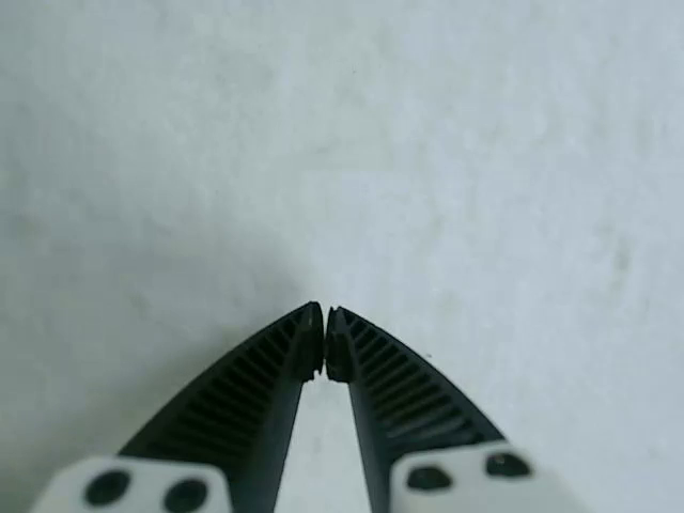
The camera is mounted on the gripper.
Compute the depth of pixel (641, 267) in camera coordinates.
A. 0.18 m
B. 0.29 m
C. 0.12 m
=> A.
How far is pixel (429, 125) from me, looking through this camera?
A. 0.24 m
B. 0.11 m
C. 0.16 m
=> C.
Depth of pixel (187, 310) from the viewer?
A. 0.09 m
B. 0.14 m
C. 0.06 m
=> B.
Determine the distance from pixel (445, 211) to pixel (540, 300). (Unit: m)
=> 0.05 m
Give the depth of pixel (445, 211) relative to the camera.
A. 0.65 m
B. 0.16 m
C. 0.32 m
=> B.
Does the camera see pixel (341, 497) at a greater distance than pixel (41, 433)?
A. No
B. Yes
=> B.
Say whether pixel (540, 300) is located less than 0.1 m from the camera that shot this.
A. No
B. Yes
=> A.
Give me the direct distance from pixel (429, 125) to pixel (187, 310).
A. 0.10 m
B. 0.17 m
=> A.
